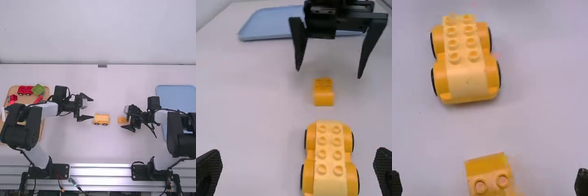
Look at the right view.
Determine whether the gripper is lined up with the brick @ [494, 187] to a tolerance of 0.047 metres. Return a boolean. True
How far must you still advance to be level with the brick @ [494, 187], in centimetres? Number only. 1.3
